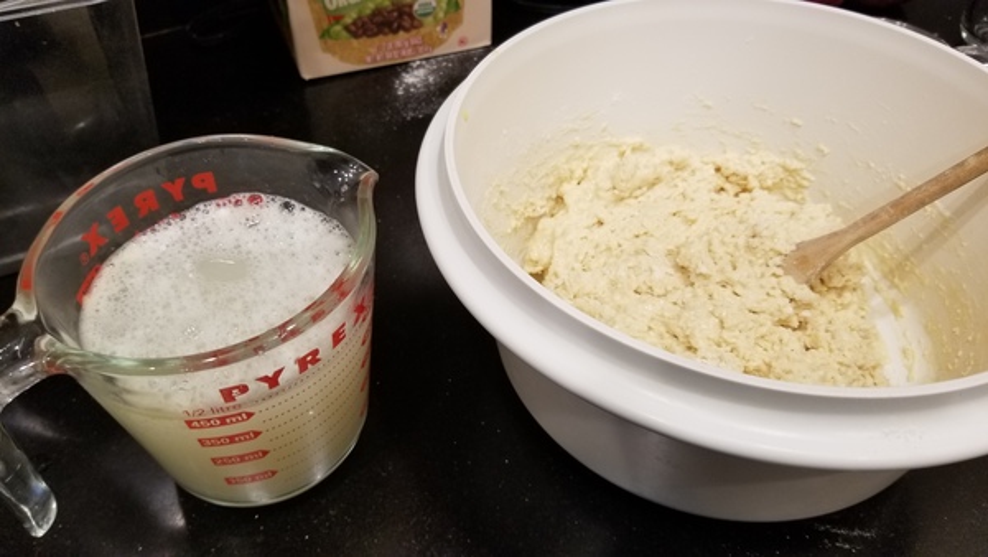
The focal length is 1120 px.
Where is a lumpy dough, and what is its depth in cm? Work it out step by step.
Position in the image: (697, 259)
Edge pixels: (512, 177), (881, 341)
Apparent size = √((881 − 512)² + (341 − 177)²) = 404 px
Actual size ≈ 19.0 cm
Depth = focal length × actual size / apparent size = 1120 × 19.0 / 404 = 52.7 cm
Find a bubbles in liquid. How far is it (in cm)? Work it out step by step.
Position in the image: (211, 277)
Edge pixels: (79, 327), (343, 231)
Apparent size = √((343 − 79)² + (327 − 231)²) = 281 px
Actual size ≈ 11.3 cm
Depth = focal length × actual size / apparent size = 1120 × 11.3 / 281 = 45.0 cm
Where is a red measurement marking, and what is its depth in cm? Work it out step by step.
Position in the image: (219, 421)
Edge pixels: (186, 425), (252, 416)
Apparent size = √((252 − 186)² + (425 − 416)²) = 67 px
Actual size ≈ 2.5 cm
Depth = focal length × actual size / apparent size = 1120 × 2.5 / 67 = 41.8 cm
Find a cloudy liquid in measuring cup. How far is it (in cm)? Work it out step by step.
Position in the image: (219, 310)
Edge pixels: (193, 208), (279, 498)
Apparent size = √((279 − 193)² + (498 − 208)²) = 302 px
Actual size ≈ 11.9 cm
Depth = focal length × actual size / apparent size = 1120 × 11.9 / 302 = 44.1 cm
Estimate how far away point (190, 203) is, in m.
0.479
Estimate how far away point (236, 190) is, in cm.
48.0
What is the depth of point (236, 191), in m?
0.481
